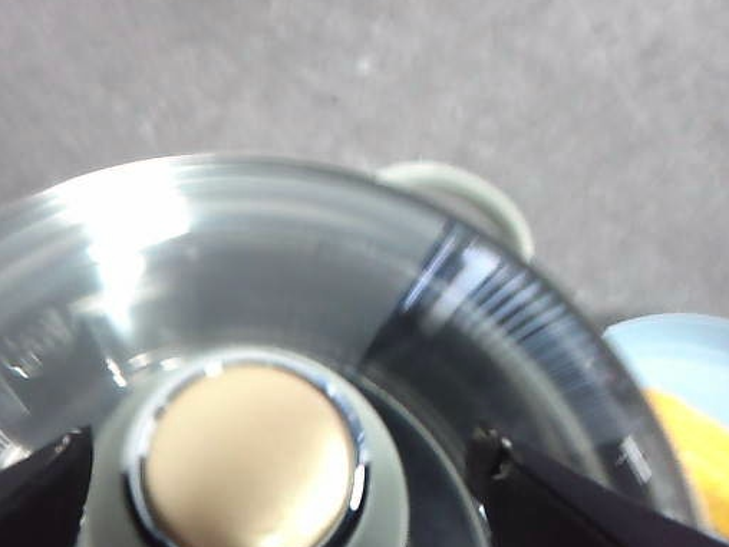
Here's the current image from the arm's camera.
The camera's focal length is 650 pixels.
the lid seen at <66, 312> L/R = Left
distance from camera to the lid seen at <66, 312> = 22 cm
